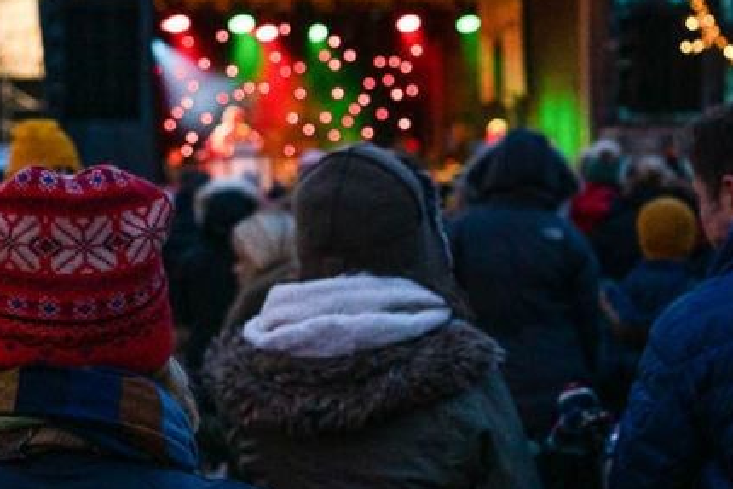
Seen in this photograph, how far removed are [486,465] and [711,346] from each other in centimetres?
48

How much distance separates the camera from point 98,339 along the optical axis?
6.46 feet

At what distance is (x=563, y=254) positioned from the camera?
19.0 ft

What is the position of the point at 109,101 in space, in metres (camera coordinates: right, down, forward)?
(-3.33, -1.86, 22.44)

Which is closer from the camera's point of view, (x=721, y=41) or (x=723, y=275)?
(x=723, y=275)

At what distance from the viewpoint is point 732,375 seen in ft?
10.5

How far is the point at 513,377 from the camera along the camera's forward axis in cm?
574

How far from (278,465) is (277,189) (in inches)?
359

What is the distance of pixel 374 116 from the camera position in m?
36.3

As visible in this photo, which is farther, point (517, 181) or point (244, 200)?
point (244, 200)

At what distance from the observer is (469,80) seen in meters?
34.9

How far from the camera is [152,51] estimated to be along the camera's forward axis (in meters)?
23.0

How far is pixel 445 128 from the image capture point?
119 ft

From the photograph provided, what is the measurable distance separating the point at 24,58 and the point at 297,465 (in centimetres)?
3550

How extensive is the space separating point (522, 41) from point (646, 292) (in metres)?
25.6

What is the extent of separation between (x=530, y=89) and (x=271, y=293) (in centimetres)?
2889

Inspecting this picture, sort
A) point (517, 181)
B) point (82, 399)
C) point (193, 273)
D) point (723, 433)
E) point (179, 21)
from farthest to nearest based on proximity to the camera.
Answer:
point (179, 21)
point (193, 273)
point (517, 181)
point (723, 433)
point (82, 399)

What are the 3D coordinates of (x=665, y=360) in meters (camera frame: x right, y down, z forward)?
(0.57, 0.22, 3.27)

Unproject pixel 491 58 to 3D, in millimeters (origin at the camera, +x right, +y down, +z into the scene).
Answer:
(2435, -3611, 33440)

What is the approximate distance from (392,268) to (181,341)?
3.98 m

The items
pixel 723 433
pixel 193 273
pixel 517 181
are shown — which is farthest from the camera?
pixel 193 273

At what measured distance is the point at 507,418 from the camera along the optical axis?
329 cm

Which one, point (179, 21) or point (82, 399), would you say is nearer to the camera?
point (82, 399)
